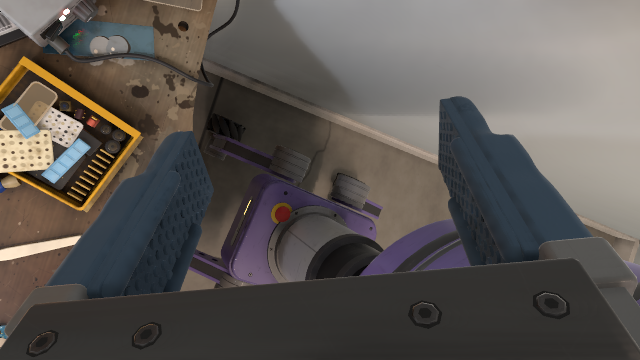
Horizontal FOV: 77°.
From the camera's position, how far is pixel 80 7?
34.3 cm

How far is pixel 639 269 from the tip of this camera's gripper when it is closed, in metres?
0.295

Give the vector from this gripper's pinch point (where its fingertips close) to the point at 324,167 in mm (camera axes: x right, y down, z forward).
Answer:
(15, -29, 1169)

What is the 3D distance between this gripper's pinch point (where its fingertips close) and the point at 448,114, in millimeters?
49

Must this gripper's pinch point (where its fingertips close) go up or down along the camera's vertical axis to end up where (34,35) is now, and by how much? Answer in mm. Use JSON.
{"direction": "up", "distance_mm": 102}

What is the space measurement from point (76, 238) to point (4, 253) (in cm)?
5.8

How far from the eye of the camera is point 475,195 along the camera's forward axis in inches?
3.90

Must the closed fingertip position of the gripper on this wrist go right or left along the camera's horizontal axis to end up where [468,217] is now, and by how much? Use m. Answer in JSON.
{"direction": "right", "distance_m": 0.043}

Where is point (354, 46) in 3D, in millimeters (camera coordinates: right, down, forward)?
(51, -197, 599)

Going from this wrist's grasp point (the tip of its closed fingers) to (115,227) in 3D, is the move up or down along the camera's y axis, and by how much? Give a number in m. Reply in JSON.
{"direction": "down", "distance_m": 0.024}

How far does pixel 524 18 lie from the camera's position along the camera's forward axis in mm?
378

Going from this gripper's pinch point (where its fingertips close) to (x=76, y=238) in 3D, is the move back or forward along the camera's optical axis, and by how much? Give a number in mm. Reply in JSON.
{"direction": "forward", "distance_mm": 238}

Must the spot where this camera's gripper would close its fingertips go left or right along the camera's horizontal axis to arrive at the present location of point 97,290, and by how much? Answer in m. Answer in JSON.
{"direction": "left", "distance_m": 0.048}

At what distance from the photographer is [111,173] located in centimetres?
39.3

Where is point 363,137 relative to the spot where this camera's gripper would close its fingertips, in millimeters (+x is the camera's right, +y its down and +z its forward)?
(147, -131, 1211)

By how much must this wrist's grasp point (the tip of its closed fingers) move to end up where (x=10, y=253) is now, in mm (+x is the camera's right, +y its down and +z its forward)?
(-283, 79, 219)

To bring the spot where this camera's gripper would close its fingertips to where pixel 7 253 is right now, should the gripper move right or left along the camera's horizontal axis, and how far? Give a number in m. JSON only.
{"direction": "left", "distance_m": 0.285}

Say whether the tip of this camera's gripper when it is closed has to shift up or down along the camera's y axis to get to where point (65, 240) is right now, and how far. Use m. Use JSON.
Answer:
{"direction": "down", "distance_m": 0.070}
